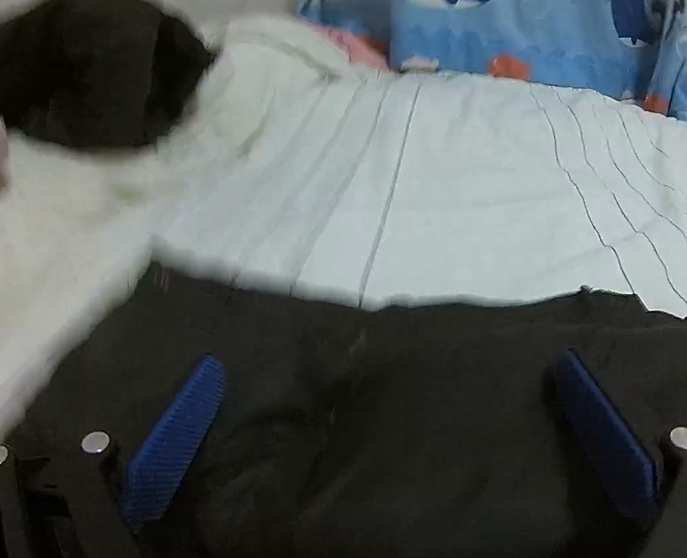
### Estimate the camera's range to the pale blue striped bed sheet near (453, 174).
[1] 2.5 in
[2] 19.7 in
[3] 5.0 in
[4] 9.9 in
[2]

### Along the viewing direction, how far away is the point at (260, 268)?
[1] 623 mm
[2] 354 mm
[2]

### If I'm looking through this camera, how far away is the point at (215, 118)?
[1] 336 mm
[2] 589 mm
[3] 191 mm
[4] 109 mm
[2]

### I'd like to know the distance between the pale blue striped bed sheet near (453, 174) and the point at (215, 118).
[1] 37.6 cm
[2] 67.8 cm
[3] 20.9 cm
[1]

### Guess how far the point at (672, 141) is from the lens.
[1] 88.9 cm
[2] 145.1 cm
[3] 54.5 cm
[3]

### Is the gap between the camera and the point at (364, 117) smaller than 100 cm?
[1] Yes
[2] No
[1]

